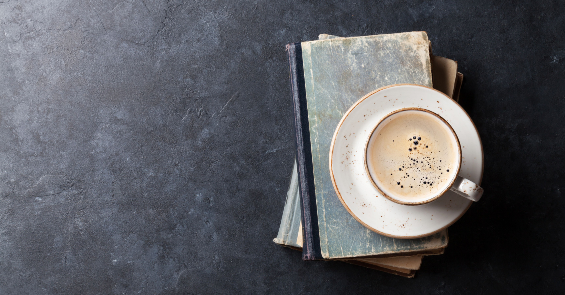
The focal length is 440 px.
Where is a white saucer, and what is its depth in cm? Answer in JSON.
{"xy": [360, 181], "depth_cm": 42.2}
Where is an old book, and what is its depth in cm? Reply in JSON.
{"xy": [317, 125], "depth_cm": 45.9}
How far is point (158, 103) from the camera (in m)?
0.631
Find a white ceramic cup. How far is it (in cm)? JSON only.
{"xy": [425, 198], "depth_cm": 39.4}
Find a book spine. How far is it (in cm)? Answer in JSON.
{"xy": [302, 155], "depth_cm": 46.5}
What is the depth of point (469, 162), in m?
0.415
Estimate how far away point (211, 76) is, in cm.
63.0
